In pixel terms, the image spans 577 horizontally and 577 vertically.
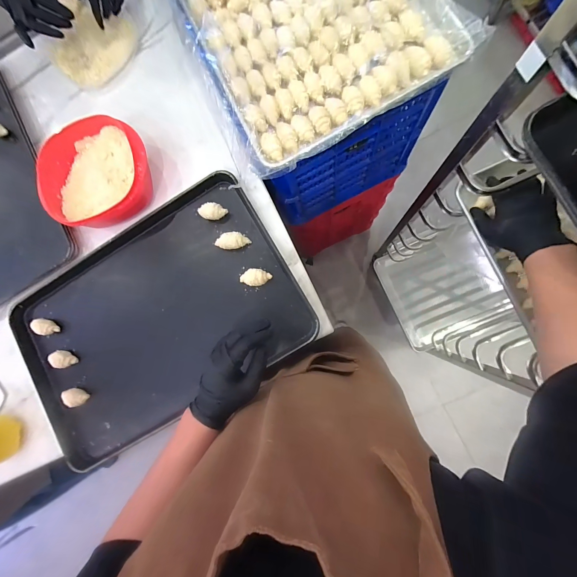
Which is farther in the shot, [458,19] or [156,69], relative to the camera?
[156,69]

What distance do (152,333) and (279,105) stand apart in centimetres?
55.8

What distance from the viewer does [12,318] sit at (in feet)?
2.01

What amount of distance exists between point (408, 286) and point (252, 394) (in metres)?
0.98

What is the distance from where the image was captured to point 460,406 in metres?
1.32

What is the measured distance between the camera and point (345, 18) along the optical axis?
0.52 m

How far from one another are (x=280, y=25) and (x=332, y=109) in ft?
0.73

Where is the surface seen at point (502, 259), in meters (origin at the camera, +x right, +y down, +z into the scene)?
(0.401, -0.054, 0.535)

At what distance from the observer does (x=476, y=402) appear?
1276 millimetres

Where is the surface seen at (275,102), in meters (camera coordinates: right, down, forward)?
(-0.025, -0.341, 0.524)

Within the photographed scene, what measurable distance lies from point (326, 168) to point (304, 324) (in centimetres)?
36.9

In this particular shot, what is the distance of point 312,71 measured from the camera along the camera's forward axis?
0.53 meters

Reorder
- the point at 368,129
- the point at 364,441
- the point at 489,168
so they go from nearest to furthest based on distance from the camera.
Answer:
1. the point at 364,441
2. the point at 489,168
3. the point at 368,129

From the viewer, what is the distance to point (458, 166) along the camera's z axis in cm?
46.9

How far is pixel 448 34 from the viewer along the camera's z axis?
492 millimetres

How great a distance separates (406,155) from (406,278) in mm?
544

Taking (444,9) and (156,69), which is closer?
(444,9)

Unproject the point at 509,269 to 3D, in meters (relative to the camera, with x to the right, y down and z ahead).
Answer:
(0.406, -0.034, 0.523)

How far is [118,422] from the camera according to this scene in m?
0.65

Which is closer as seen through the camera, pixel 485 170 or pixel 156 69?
pixel 485 170

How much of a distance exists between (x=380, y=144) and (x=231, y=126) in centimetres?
35.1

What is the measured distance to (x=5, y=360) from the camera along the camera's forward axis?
2.159 feet

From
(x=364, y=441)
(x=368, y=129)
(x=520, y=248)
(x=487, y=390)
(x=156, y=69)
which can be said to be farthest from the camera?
(x=487, y=390)
